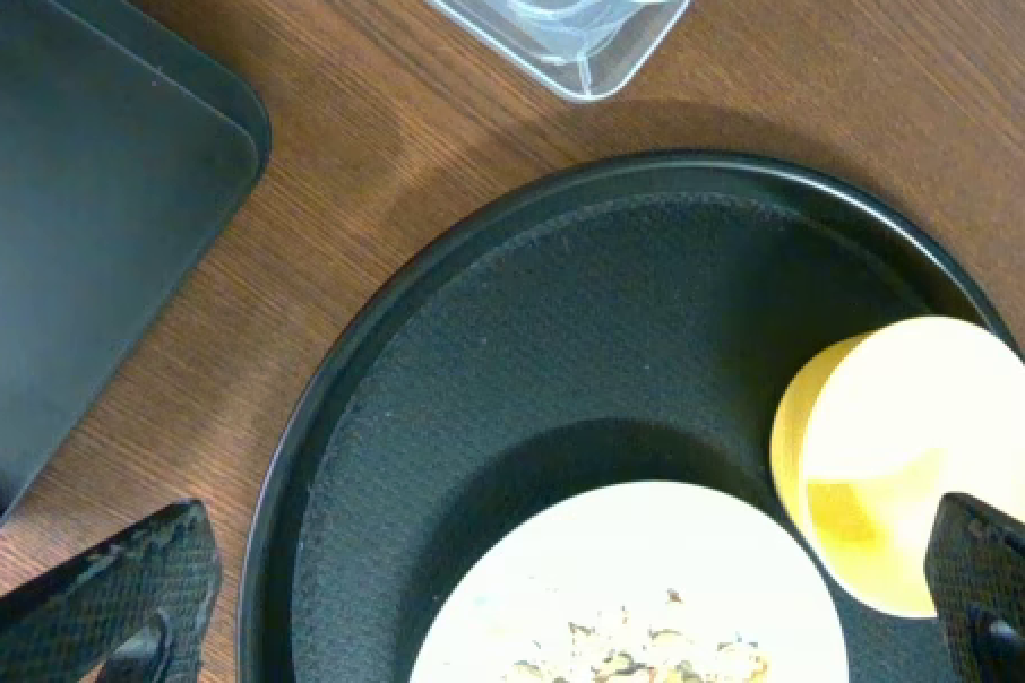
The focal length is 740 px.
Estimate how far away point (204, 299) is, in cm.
27.3
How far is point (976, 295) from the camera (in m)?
0.34
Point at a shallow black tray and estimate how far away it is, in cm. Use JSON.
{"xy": [62, 141], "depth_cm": 25.9}
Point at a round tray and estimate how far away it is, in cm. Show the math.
Location: (569, 358)
Edges: (253, 521), (932, 244)
Size in pixels = √((932 − 253)² + (521 − 244)²) = 733 px
Physical size ≈ 30.4 cm
Distance = focal length × physical size / size in pixels = 740 × 30.4 / 733 = 30.7 cm
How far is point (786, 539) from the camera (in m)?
0.31
